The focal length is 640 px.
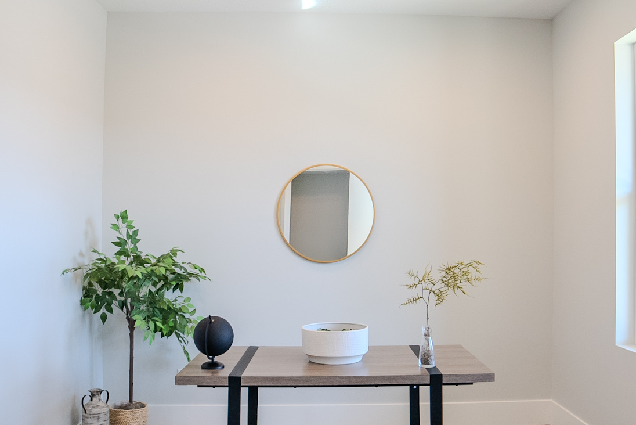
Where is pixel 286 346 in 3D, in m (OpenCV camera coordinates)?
(-0.18, 0.77, 3.58)

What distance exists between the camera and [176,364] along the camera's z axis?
417cm

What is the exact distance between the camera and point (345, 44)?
4.33 m

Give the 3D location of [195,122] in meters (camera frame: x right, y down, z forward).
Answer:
(-0.80, -0.58, 4.29)

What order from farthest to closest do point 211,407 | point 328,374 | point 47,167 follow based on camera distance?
point 211,407
point 47,167
point 328,374

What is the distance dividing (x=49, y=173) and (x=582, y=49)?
3.12m

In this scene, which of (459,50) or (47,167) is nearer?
(47,167)

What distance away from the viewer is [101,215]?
4.20 m

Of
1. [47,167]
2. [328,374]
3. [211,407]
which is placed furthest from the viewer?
[211,407]

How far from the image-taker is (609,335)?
341cm

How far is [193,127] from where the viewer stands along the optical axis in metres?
4.29

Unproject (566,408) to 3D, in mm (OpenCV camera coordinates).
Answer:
(1605, 1265, 3954)

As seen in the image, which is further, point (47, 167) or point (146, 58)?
point (146, 58)

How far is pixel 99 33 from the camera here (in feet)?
13.9

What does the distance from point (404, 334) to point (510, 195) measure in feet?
3.87

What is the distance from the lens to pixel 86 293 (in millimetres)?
3702

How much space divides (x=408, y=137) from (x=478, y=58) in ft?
2.33

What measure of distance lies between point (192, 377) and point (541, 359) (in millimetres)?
2628

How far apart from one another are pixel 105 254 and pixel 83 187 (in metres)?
0.49

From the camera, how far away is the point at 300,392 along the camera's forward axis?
4.27 m

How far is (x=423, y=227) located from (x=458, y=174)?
426mm

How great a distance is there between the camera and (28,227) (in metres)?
3.14

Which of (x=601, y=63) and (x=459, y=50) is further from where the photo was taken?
(x=459, y=50)
